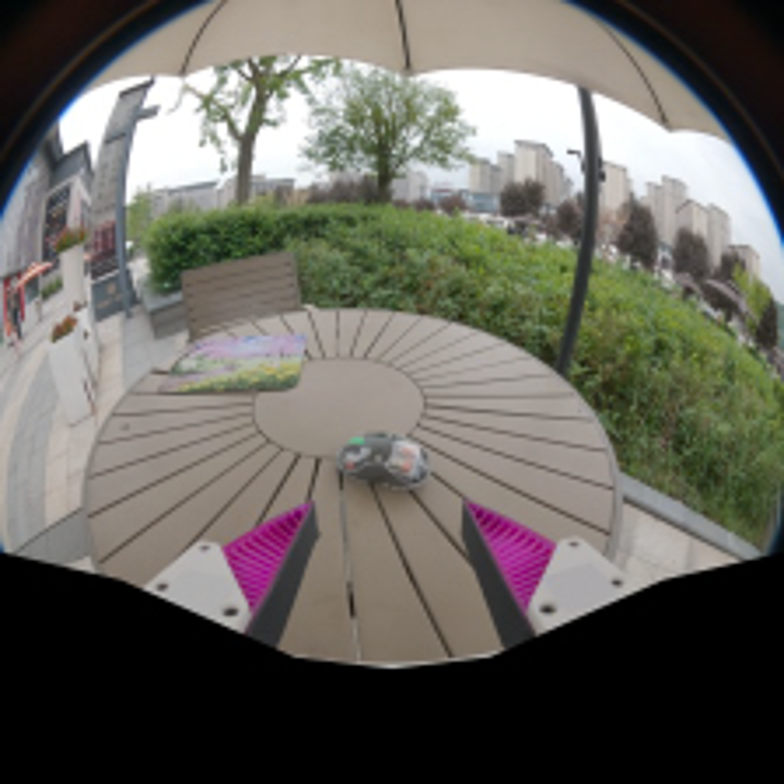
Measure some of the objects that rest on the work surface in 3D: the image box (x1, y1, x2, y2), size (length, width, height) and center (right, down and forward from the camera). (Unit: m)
gray computer mouse: [336, 434, 430, 490], [0.096, 0.046, 0.033], [-0.008, 0.076, 0.318] m

